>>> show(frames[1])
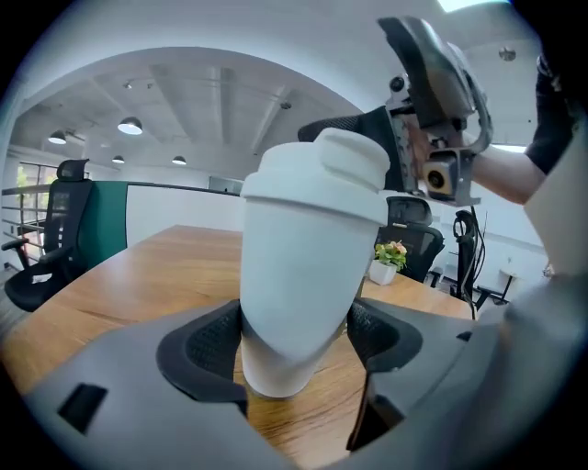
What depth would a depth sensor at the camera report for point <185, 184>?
4648mm.
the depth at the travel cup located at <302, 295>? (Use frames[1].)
It's about 52mm away.
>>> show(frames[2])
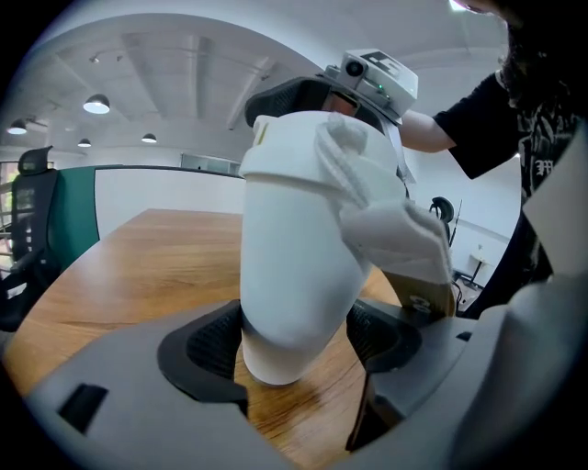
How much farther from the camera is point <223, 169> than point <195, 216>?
Looks like 4989mm.
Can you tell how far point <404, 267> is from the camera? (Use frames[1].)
Estimated at 823mm.
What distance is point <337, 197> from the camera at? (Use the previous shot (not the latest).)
42mm, roughly.
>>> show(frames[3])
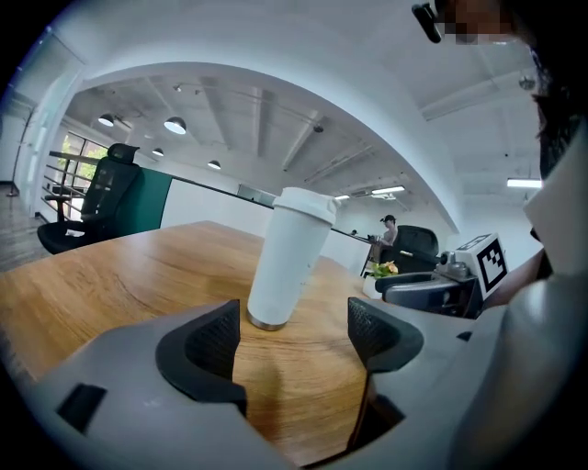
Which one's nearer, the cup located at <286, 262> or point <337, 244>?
The cup located at <286, 262> is nearer.
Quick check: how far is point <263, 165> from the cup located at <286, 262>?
Roughly 6674mm.
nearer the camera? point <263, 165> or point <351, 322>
point <351, 322>
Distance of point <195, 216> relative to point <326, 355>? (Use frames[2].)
Straight line: 753mm.
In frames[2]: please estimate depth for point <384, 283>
341mm from the camera.
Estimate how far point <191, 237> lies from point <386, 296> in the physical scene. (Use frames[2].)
Looks like 562mm.
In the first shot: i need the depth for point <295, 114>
3129mm or so.
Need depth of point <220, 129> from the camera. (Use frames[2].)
Approximately 4278mm.
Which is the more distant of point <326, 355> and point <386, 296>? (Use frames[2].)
Point <386, 296>, it's more distant.
